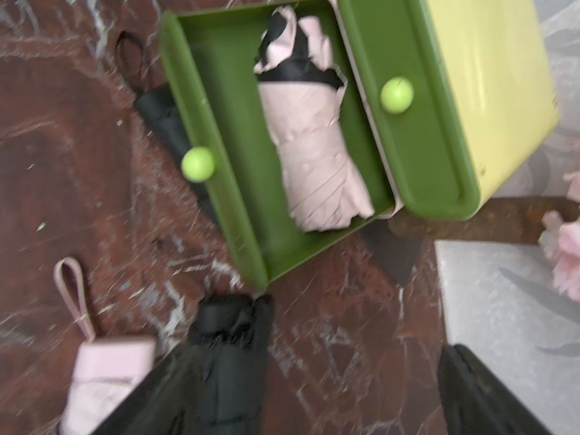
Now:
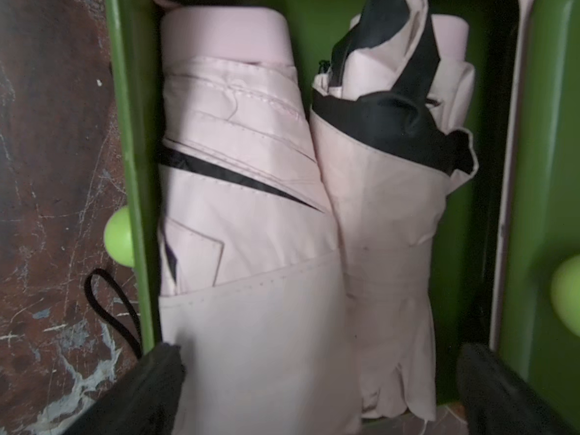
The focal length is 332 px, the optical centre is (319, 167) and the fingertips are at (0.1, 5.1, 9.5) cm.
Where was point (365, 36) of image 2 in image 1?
[271, 37]
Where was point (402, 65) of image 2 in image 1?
[295, 41]
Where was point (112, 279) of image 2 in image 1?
[163, 249]
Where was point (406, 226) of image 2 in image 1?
[322, 116]
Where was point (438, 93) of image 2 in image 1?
[313, 52]
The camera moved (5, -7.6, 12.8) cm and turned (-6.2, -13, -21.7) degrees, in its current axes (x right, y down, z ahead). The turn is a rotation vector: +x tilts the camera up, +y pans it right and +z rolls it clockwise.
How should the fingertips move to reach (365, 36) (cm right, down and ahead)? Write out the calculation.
Match in image 1: (271, 37)
Lens distortion: small, but non-square pixels can throw off triangulation
Depth ≈ 12.4 cm
Right of the camera ≈ 1.8 cm
Down from the camera ≈ -4.6 cm
Offset = (right, down, depth) − fingertips = (1.8, -4.6, 12.4) − (0.1, 5.1, 9.5) = (1.7, -9.7, 2.9) cm
Between the fingers? no
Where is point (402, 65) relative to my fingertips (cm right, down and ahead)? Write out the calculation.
Match in image 1: (295, 41)
Lens distortion: small, but non-square pixels can throw off triangulation
Depth ≈ 12.2 cm
Right of the camera ≈ 3.1 cm
Down from the camera ≈ -3.5 cm
Offset = (right, down, depth) − fingertips = (3.1, -3.5, 12.2) − (0.1, 5.1, 9.5) = (3.0, -8.6, 2.7) cm
Between the fingers? no
